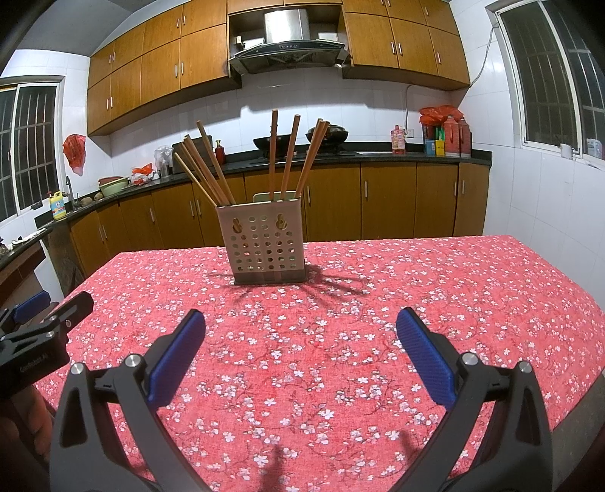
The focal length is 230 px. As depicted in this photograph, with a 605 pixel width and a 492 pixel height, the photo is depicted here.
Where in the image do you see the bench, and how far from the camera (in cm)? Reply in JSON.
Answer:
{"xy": [434, 287], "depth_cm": 33.5}

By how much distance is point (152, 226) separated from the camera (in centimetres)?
154.0

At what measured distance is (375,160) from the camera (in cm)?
138.7

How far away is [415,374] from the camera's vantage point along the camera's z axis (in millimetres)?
199

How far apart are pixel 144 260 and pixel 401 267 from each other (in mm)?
611

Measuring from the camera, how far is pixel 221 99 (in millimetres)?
1679

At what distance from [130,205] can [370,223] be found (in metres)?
1.853

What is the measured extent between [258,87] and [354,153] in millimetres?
1031

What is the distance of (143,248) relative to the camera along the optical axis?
161.2 centimetres

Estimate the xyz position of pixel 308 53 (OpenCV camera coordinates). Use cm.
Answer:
(5.5, -142.2, 126.8)

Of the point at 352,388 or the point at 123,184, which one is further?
the point at 123,184

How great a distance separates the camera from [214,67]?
49.42 inches

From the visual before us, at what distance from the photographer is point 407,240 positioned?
1.700 feet

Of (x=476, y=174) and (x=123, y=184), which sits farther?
(x=123, y=184)

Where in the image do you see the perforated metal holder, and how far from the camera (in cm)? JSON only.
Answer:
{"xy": [265, 242], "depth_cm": 36.3}

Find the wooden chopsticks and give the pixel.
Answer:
[272,151]

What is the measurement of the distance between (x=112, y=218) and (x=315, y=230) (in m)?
1.612

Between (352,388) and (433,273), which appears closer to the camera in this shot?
(352,388)

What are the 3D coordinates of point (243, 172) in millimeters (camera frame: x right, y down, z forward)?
(-373, -476, 1412)

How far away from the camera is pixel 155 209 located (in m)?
1.486
